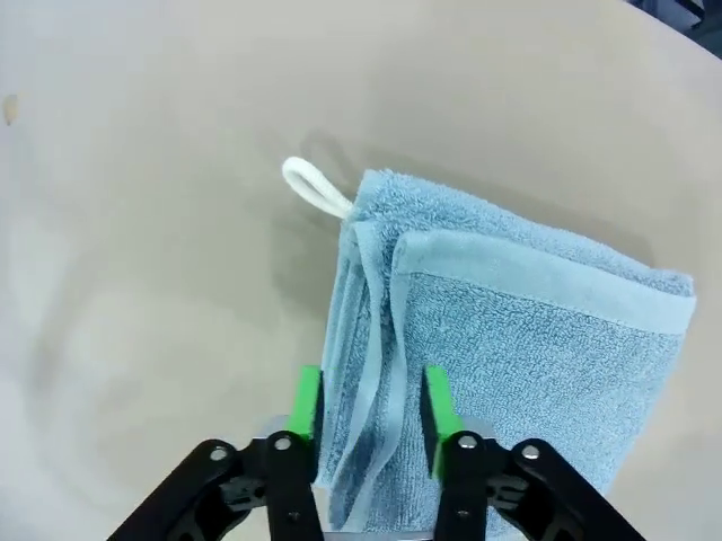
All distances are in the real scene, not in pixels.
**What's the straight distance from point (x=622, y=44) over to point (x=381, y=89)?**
Approximately 12.7 cm.

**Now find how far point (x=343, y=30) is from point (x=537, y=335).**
Approximately 14.9 cm.

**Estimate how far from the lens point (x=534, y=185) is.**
Approximately 16.9 cm.

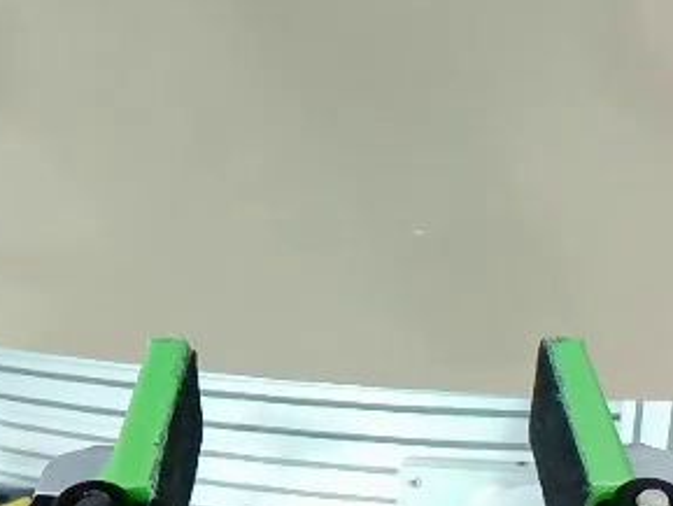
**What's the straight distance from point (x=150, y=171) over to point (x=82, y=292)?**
Approximately 10.5 cm.

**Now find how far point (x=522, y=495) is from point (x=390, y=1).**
Approximately 40.8 cm.

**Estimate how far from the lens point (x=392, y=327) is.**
Approximately 53.4 cm.

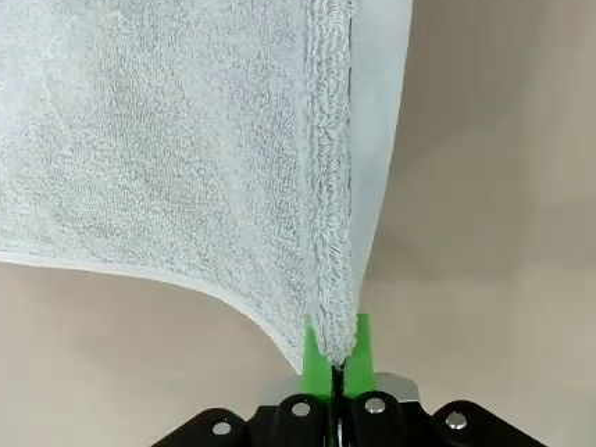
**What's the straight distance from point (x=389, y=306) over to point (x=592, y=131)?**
Approximately 12.0 cm.

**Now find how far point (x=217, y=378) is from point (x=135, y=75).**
Approximately 15.8 cm.

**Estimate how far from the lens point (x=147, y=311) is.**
Approximately 24.9 cm.

